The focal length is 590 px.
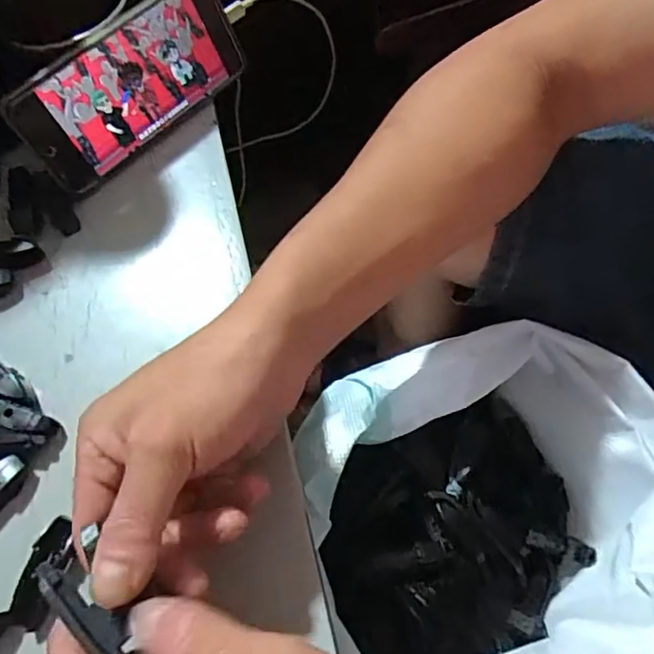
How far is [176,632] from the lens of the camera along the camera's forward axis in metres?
0.21

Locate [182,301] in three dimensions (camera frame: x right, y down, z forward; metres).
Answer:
(-0.093, -0.017, 0.377)

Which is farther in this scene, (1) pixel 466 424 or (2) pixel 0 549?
(1) pixel 466 424

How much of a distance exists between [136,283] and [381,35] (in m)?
0.30

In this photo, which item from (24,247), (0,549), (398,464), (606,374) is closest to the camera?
(0,549)

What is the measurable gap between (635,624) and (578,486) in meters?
0.13

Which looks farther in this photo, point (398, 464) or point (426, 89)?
point (398, 464)

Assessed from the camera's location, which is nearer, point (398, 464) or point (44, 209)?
point (44, 209)

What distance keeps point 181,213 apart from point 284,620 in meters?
0.26

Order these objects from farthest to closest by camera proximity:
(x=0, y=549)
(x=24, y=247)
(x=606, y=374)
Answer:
(x=606, y=374), (x=24, y=247), (x=0, y=549)

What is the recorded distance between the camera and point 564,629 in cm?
40.4

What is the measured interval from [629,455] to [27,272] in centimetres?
44.7

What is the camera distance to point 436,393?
44.6 centimetres

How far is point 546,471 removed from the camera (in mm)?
512

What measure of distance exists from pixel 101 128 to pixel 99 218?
0.193 ft

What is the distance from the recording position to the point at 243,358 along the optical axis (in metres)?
0.26

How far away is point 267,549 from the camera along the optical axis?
300 mm

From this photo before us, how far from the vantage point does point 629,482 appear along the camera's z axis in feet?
1.47

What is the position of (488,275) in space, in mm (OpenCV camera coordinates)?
(118, -38, 428)

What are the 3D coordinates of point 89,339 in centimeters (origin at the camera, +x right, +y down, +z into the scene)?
(-14.5, 0.8, 35.9)

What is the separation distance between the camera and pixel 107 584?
224 millimetres

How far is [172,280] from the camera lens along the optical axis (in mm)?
382

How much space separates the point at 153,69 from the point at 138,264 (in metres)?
0.13
